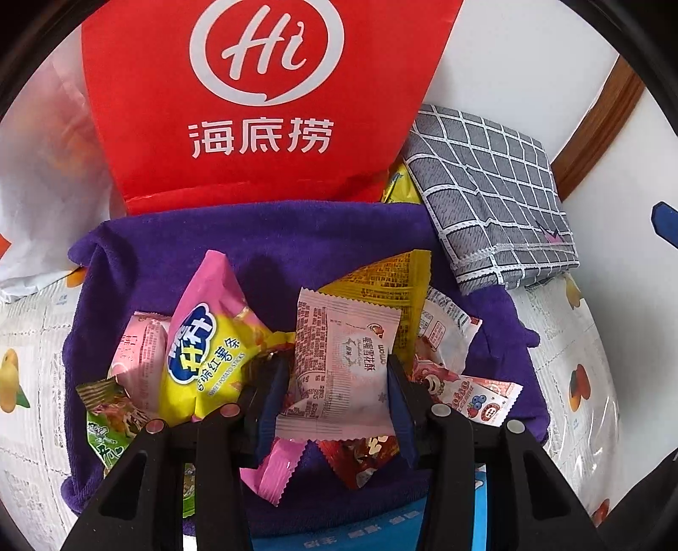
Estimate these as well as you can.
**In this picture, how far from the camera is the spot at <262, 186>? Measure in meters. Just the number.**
0.179

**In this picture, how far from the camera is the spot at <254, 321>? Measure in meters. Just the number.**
0.114

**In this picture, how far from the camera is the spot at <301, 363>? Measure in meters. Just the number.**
0.106

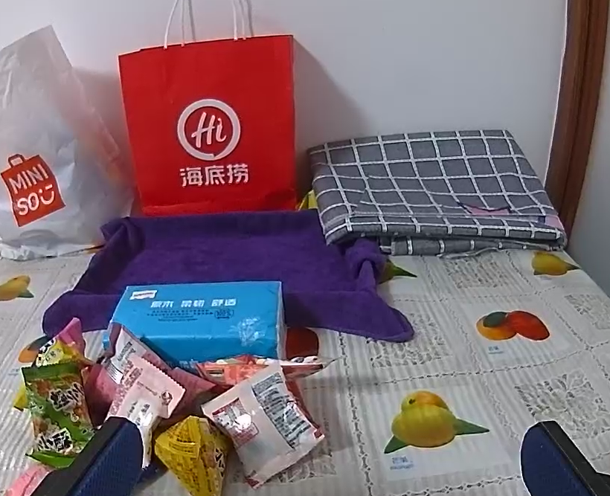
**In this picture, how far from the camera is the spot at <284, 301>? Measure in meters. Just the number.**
0.448

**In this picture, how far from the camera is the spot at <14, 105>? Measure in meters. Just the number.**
0.490

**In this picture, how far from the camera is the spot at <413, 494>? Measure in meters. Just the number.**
0.278

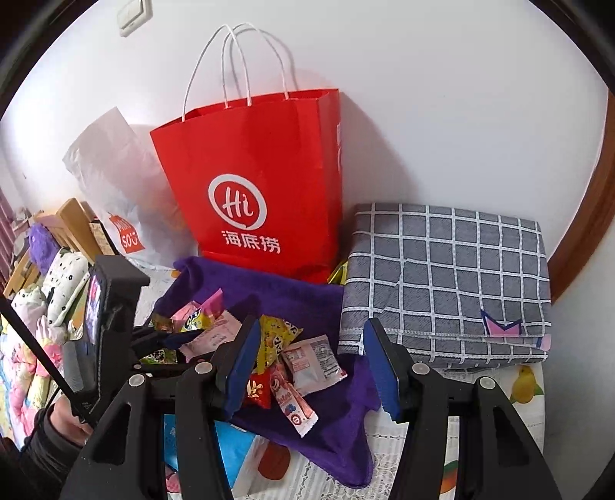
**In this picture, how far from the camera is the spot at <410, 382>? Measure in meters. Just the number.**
0.066

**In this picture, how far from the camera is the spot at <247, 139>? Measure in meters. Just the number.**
0.213

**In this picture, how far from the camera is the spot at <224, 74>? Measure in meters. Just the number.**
0.240

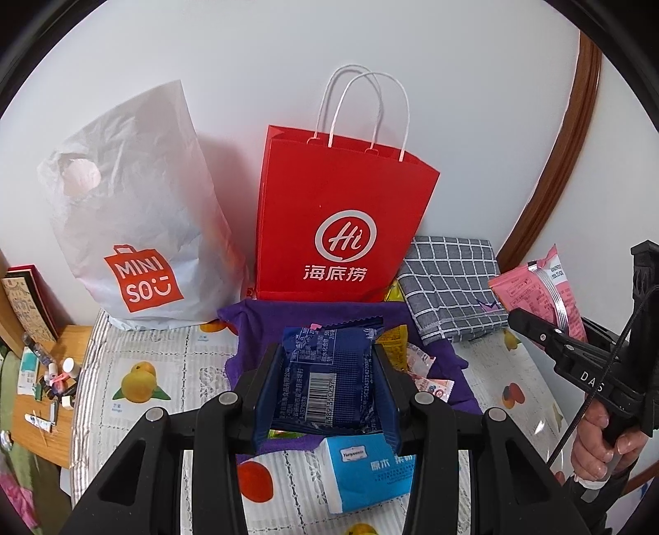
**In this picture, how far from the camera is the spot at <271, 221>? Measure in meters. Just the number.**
0.293

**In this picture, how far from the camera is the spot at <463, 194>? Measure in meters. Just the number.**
0.462

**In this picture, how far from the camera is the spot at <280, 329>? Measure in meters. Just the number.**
0.380

